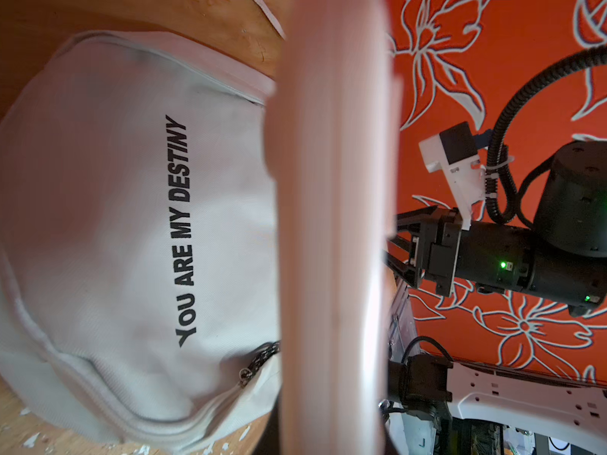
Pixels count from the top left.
<question>What depth does the camera see the spot at (x=190, y=197) at?
A: 0.223 metres B: 0.129 metres</question>
<answer>A: 0.223 metres</answer>
<question>Depth reading at the spot at (x=276, y=430)?
A: 0.073 metres B: 0.051 metres C: 0.104 metres</question>
<answer>A: 0.073 metres</answer>
<question>Estimate the distance between the camera and the spot at (x=484, y=363).
A: 0.071 metres B: 0.325 metres C: 0.152 metres D: 0.696 metres</question>
<answer>D: 0.696 metres</answer>
<question>Give the depth of the spot at (x=560, y=339) relative to the camera.
A: 0.401 metres B: 0.570 metres C: 0.809 metres D: 1.150 metres</question>
<answer>B: 0.570 metres</answer>
<question>What is the true 3D distance from the spot at (x=190, y=197) to the spot at (x=57, y=41)?
A: 0.125 metres B: 0.082 metres C: 0.191 metres</question>
<answer>A: 0.125 metres</answer>
<question>Camera-wise, the spot at (x=598, y=112) or the spot at (x=57, y=41), which is closer?
A: the spot at (x=57, y=41) B: the spot at (x=598, y=112)</question>
<answer>A: the spot at (x=57, y=41)</answer>
<question>What's the distance from my viewpoint to the spot at (x=594, y=277)?
A: 0.121 metres B: 0.181 metres</question>
<answer>B: 0.181 metres</answer>
